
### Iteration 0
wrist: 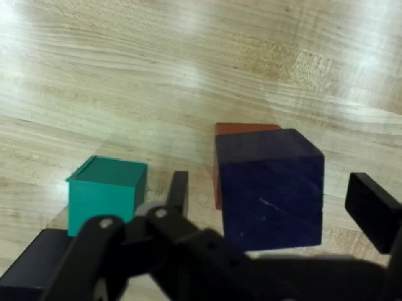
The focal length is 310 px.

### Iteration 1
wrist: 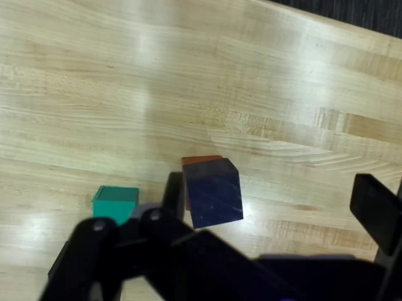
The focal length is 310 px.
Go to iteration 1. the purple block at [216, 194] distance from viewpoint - 287mm
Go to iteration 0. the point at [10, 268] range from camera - 221mm
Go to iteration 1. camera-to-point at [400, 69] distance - 384mm
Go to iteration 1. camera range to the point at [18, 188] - 364mm
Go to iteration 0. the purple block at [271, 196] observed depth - 144mm
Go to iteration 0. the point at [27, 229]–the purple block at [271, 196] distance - 227mm
